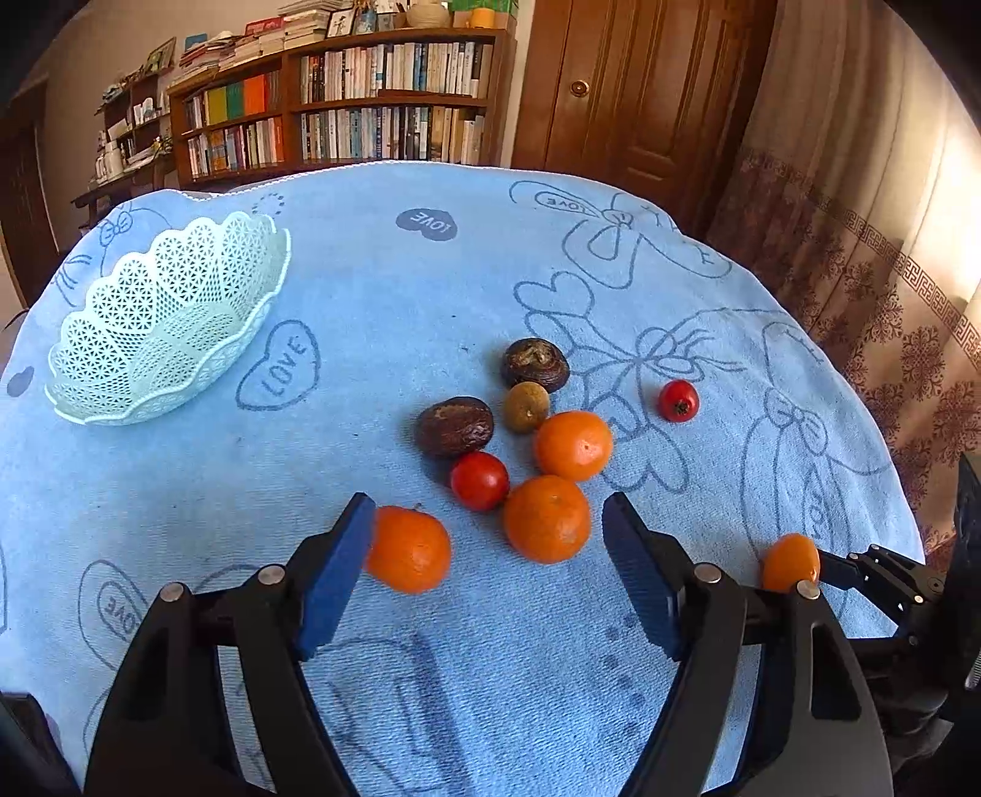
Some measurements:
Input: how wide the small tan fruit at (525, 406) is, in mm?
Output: around 25 mm
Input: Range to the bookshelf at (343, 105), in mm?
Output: around 981 mm
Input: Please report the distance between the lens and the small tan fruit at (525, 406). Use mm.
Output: around 201 mm
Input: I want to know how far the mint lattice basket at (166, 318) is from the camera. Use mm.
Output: around 232 mm
